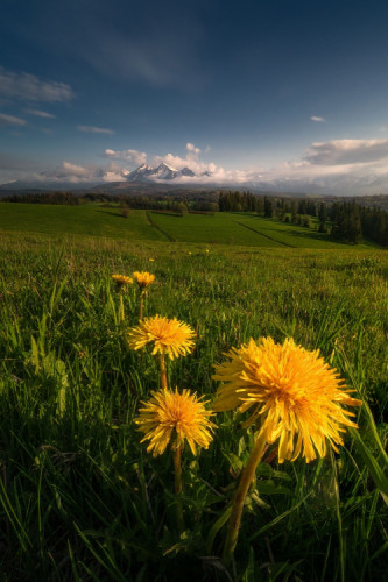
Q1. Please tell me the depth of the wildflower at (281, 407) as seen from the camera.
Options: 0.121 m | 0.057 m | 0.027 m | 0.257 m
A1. 0.121 m

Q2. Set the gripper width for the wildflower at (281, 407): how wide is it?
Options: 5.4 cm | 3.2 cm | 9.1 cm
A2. 5.4 cm

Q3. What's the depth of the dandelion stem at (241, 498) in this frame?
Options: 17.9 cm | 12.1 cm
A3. 12.1 cm

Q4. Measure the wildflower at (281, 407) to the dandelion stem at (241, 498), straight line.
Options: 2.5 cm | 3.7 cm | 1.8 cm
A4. 3.7 cm

